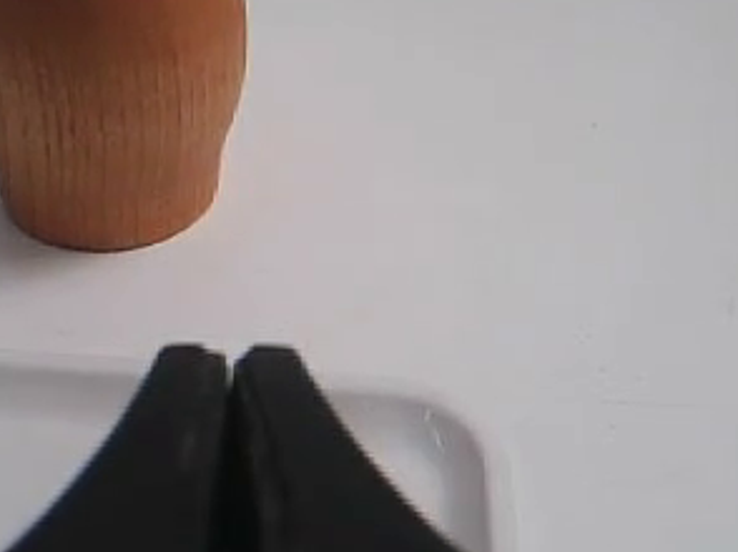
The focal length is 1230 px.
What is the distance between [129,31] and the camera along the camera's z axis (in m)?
0.37

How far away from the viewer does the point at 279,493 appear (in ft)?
0.29

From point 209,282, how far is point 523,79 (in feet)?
0.62

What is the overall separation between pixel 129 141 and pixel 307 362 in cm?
9.1

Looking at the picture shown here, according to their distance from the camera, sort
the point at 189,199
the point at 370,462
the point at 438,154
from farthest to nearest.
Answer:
the point at 438,154, the point at 189,199, the point at 370,462

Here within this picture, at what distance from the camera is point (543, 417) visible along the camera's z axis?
0.38 m

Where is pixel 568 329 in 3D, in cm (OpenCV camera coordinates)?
(6.3, 1.7, 41.1)

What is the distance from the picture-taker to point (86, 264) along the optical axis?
420 millimetres

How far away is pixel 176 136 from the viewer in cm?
40.3

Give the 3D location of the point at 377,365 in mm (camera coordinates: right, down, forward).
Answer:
(2, 27, 391)

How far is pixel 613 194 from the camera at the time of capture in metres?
0.47

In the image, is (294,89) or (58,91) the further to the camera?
(294,89)

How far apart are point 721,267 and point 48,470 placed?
236mm

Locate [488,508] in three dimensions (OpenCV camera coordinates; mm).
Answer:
(31, 61, 346)

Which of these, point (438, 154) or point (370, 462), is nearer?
point (370, 462)

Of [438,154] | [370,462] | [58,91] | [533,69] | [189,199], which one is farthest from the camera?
[533,69]

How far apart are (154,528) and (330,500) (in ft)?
0.04

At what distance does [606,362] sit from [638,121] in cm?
14.8

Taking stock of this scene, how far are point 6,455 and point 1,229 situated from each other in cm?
11.0

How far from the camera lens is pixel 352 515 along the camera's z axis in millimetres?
87

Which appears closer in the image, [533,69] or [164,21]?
[164,21]

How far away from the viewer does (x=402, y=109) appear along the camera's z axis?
51.1 centimetres

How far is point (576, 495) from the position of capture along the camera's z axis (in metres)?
0.36
